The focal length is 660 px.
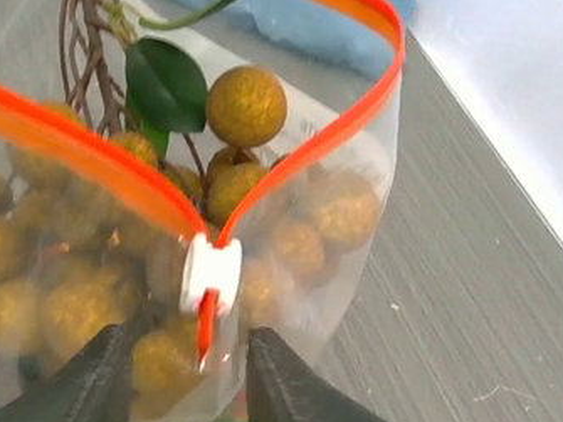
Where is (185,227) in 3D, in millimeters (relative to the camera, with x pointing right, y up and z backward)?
(-20, -4, -136)

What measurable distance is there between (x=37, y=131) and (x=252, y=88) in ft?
0.31

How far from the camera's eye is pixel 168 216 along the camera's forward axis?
0.454ft

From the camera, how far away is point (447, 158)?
2.047 feet

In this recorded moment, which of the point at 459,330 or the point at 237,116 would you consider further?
the point at 459,330

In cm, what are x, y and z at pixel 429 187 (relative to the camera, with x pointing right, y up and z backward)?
(12.4, 1.9, -58.3)

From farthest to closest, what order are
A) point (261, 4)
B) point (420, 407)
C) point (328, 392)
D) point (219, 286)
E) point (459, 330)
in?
point (261, 4) > point (459, 330) > point (420, 407) > point (219, 286) > point (328, 392)

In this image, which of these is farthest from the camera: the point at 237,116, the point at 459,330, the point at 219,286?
the point at 459,330

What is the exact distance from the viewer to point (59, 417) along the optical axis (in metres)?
0.09

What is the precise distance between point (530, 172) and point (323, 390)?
60.2cm

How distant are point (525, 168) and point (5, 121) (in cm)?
59.4

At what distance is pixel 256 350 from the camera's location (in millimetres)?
126

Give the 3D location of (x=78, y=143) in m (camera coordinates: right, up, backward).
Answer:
(-0.044, 0.015, -0.140)

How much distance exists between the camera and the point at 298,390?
10.2 centimetres

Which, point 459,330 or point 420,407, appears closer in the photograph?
point 420,407

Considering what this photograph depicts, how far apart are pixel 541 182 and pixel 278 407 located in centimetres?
60.8

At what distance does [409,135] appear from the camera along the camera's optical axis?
24.49 inches

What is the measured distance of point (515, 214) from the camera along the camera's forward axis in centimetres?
61.1

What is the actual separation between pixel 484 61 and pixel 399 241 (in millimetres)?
274

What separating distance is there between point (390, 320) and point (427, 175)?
173 millimetres

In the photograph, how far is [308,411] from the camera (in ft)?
0.31

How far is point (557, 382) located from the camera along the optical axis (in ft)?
1.63

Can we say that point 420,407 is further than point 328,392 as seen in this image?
Yes
